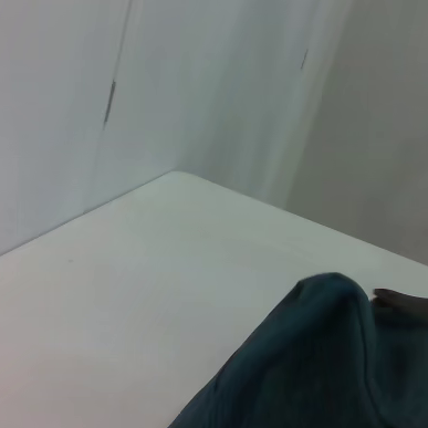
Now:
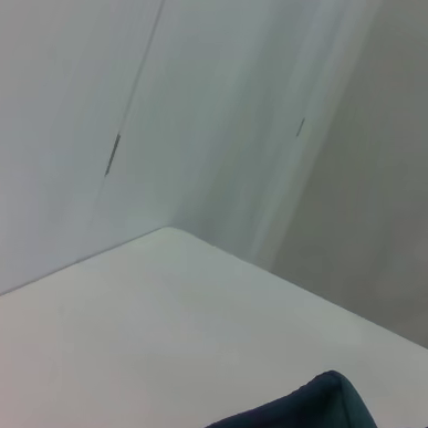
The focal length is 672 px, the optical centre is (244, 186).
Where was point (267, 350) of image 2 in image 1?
[280, 286]
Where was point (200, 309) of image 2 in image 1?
[211, 250]
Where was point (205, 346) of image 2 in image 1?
[218, 287]
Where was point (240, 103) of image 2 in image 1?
[238, 40]
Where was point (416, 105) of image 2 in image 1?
[421, 28]
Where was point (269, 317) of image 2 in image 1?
[281, 254]
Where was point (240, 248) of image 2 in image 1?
[251, 188]
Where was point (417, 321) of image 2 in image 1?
out of view
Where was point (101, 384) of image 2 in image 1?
[116, 330]
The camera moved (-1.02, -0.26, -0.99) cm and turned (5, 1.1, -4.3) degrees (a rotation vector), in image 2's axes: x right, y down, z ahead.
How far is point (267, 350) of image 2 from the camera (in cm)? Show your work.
Match in image 1: (280, 286)
Lens distortion: small
Without the rotation = (280, 286) rotated by (-5, -1.1, 4.3) degrees = (258, 349)
Disparity in x = 258 − 267 = -9 px, too small to triangulate
Depth by eye ≈ 70.7 cm
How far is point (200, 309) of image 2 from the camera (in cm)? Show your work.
Match in image 1: (211, 250)
Lens distortion: small
Without the rotation = (211, 250) rotated by (-5, -1.1, 4.3) degrees = (191, 307)
Disparity in x = 191 − 200 = -9 px, too small to triangulate
Depth by eye ≈ 73.5 cm
